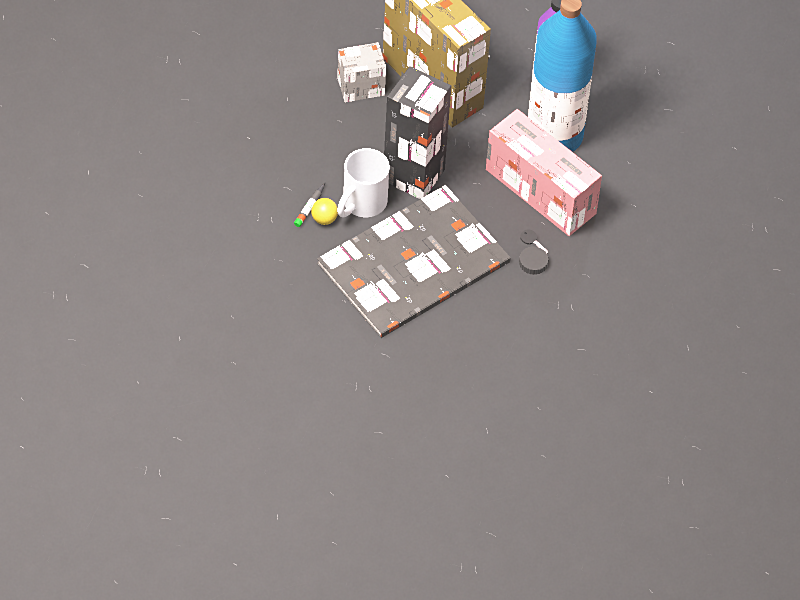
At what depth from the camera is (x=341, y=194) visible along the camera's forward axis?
15.660 feet

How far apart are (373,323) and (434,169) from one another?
277mm

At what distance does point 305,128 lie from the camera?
15.882 feet

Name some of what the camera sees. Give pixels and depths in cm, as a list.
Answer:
- cap (533, 260): 470.3 cm

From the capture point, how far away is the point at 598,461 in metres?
4.524

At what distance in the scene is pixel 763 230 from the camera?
4764 mm

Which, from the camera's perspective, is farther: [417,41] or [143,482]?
[417,41]

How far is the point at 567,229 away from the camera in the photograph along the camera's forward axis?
473.5 centimetres

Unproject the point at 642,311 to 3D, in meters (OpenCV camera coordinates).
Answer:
(0.358, 0.017, 4.673)

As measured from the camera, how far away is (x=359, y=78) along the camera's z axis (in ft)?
15.848

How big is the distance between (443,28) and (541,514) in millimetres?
759

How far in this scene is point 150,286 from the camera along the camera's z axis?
4666 mm

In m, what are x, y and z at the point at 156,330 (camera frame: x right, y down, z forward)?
(-0.356, 0.045, 4.623)

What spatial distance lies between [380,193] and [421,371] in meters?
0.293

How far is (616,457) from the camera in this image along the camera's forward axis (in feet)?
14.857

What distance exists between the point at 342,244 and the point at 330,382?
0.777ft
